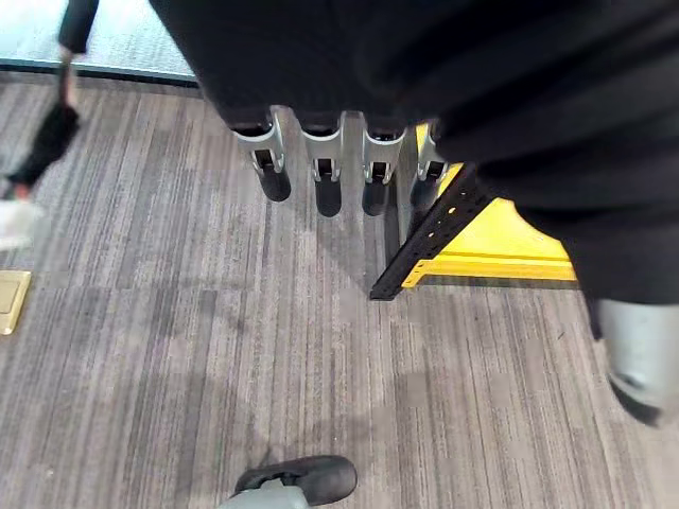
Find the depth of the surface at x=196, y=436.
approximately 53 centimeters
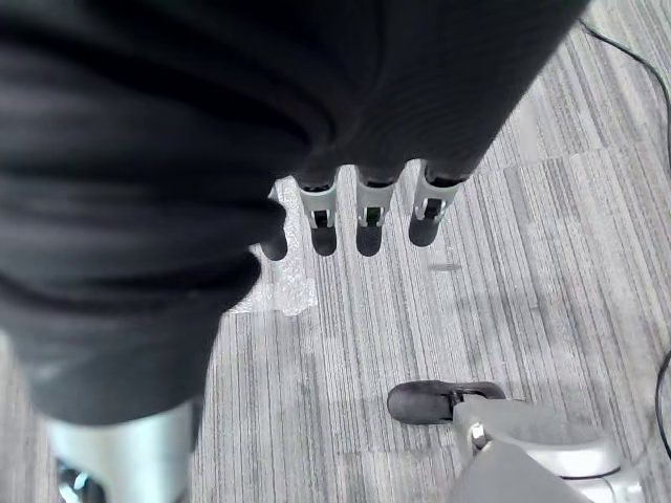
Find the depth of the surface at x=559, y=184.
approximately 58 centimeters
